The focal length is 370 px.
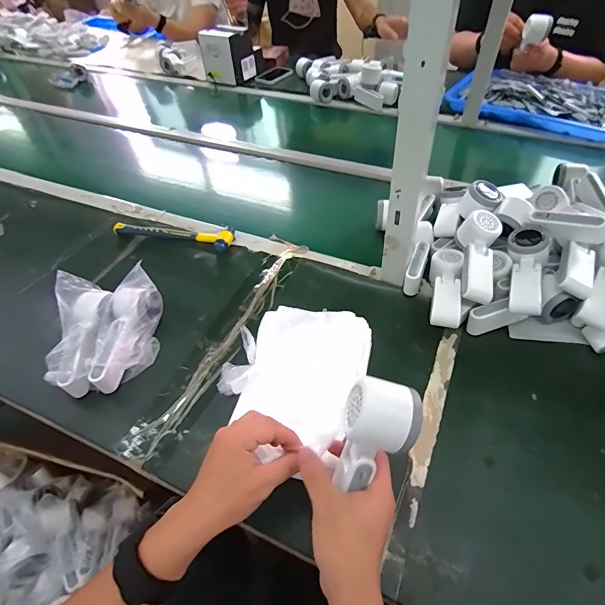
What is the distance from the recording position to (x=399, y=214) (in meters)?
0.523

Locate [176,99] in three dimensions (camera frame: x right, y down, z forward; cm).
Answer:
(-54.8, -89.7, 169.8)

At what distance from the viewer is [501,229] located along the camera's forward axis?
0.577 meters

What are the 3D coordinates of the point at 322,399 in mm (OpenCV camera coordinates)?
(27, 122, 466)

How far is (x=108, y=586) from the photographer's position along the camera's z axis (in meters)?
0.319

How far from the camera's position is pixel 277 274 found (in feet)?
2.152

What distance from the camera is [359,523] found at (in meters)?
0.306

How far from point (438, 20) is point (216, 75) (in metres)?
1.129

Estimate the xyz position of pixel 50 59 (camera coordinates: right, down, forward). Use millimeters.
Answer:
(-1025, -998, 1613)

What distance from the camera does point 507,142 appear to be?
100.7cm

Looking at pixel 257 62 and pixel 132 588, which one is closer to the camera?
pixel 132 588

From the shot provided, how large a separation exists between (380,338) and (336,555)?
31.1cm

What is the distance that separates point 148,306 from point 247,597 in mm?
440

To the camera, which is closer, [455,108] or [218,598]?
[218,598]

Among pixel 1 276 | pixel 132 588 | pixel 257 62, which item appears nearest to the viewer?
pixel 132 588

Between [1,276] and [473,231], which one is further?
[1,276]

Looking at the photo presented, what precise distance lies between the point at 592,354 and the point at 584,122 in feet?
2.459

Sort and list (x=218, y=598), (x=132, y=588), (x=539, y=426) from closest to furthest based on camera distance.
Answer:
(x=132, y=588)
(x=539, y=426)
(x=218, y=598)

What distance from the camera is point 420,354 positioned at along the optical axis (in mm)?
535

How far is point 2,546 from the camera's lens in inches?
27.25

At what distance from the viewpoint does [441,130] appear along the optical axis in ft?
3.443

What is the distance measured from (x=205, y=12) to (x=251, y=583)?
207.8cm

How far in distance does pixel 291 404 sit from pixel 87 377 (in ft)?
0.918
